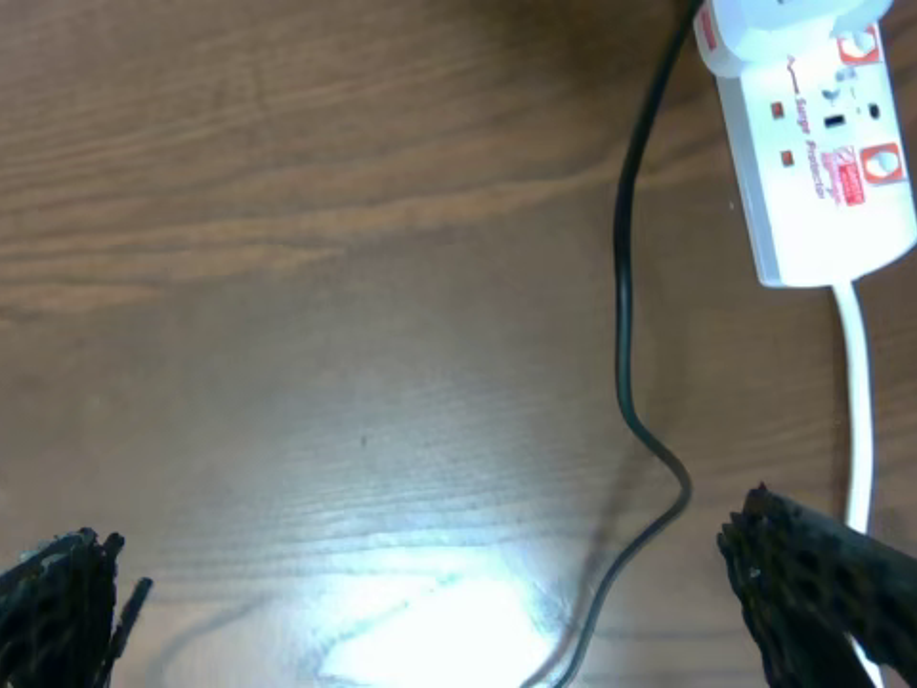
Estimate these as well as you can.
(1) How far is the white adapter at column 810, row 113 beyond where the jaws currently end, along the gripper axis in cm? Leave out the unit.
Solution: 22.2
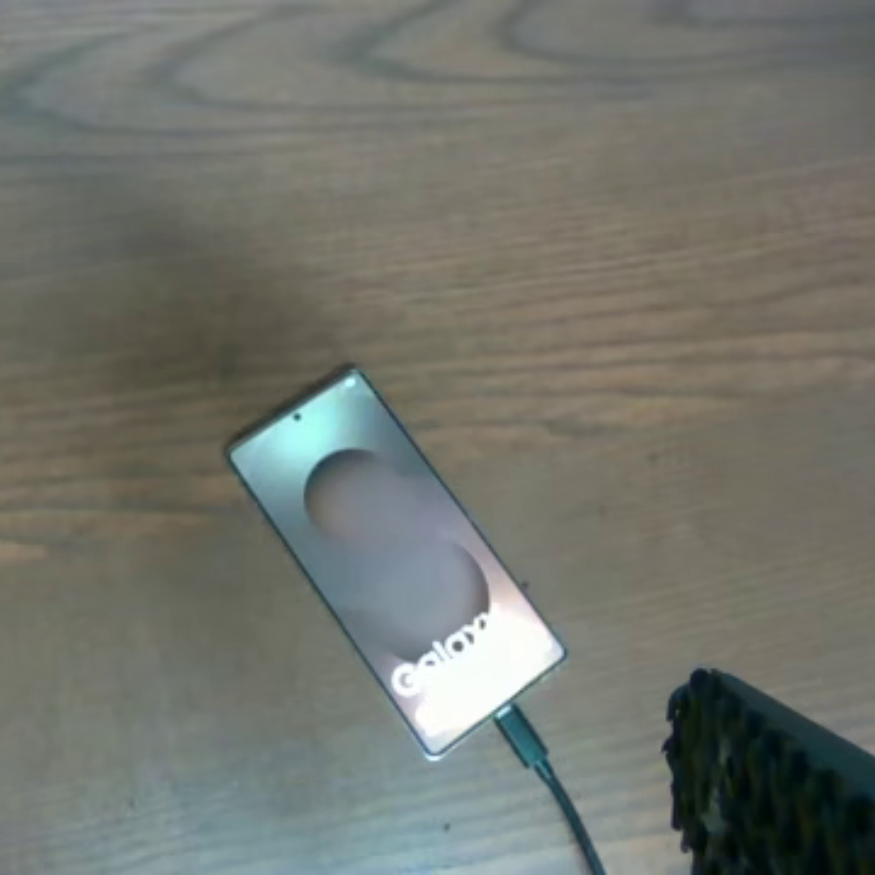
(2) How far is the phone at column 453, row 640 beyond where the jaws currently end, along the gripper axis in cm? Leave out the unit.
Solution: 19.9
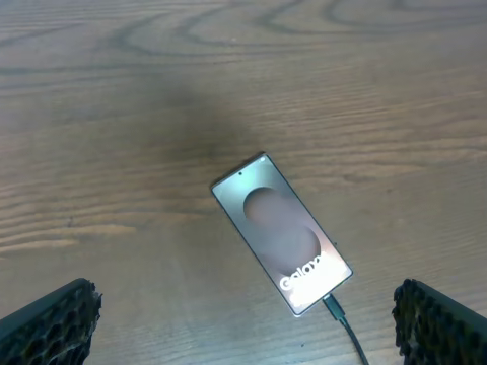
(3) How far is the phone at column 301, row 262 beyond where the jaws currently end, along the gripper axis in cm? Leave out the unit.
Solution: 20.2
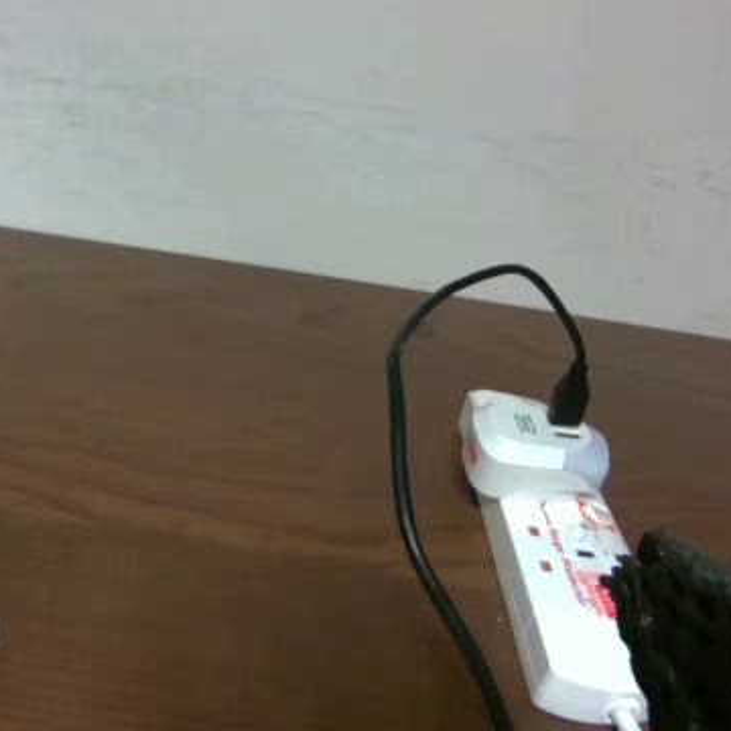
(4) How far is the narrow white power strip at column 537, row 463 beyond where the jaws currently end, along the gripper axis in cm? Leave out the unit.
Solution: 21.8
